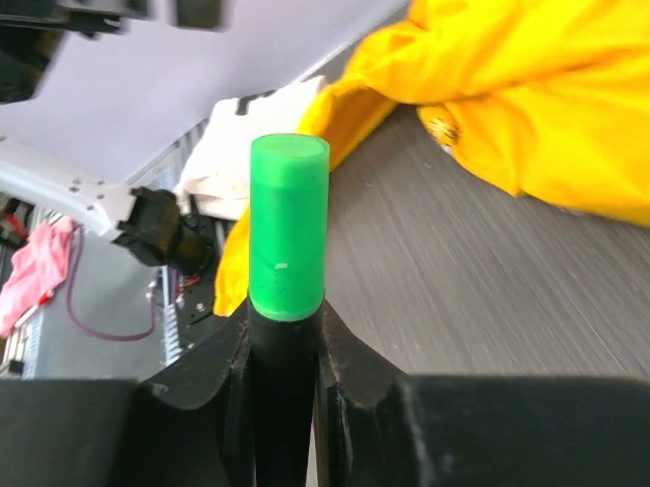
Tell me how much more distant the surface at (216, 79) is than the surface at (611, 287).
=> 40.5 centimetres
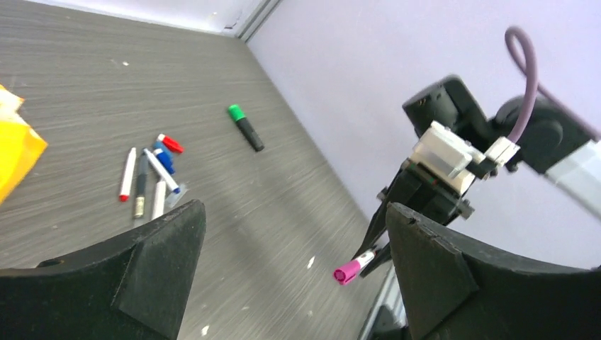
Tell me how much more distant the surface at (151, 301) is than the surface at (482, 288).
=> 2.4 centimetres
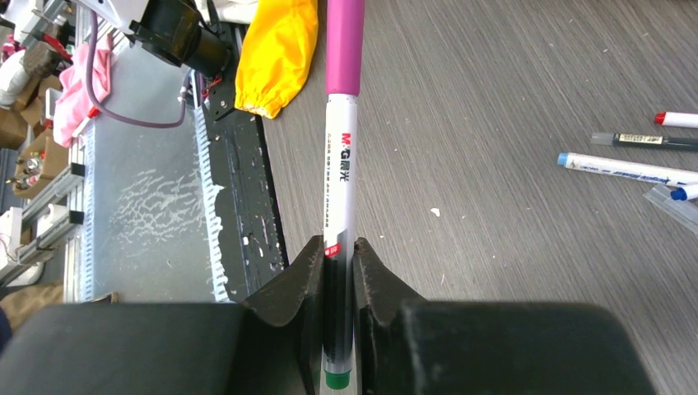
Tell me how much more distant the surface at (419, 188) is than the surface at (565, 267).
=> 8.0 centimetres
